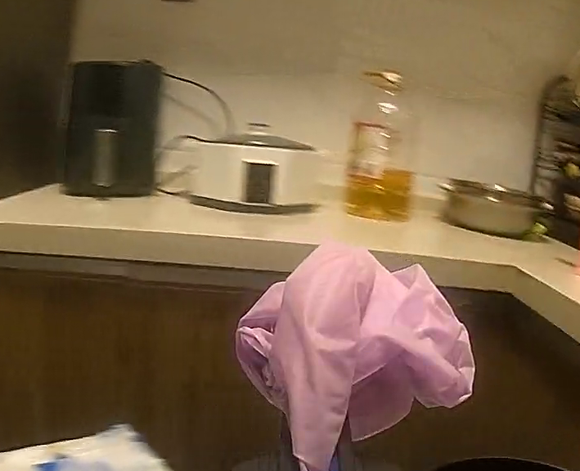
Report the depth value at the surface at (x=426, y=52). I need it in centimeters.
128.6 centimeters.
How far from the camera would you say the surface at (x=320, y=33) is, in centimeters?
The camera is 126.1 centimeters from the surface at (x=320, y=33).
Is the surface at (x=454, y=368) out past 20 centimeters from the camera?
No.
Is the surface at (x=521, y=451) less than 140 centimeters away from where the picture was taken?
Yes.
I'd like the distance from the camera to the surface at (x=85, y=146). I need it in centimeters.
About 100.5 centimeters.
